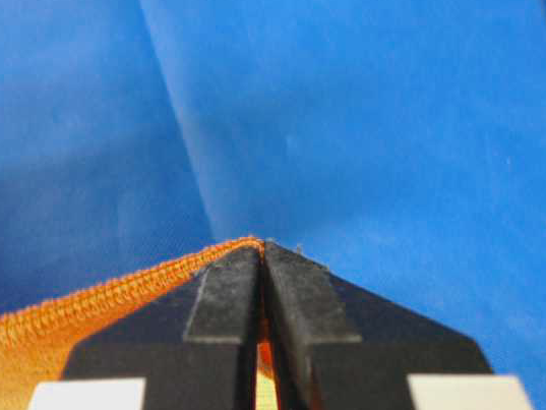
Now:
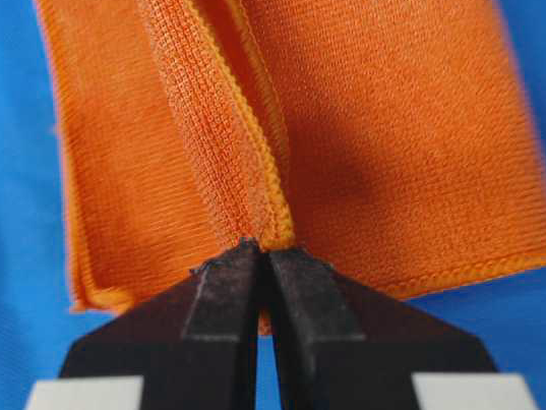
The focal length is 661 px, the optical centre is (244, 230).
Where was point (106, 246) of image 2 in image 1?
out of view
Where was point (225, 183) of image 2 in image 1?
out of view
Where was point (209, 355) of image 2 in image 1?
on the gripper
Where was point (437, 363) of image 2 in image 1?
on the gripper
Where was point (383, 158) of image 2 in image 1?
out of view
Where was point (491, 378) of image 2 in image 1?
on the gripper
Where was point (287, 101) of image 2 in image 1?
out of view
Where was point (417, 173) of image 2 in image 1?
out of view
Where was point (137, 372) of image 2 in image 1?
on the gripper
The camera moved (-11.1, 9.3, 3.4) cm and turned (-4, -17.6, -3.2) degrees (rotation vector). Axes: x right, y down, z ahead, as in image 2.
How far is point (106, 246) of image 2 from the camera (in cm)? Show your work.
Same point in image 1: out of view, so can't triangulate
Estimated depth ≈ 19.1 cm
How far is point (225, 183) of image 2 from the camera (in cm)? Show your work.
Same point in image 1: out of view, so can't triangulate
Estimated depth ≈ 17.0 cm
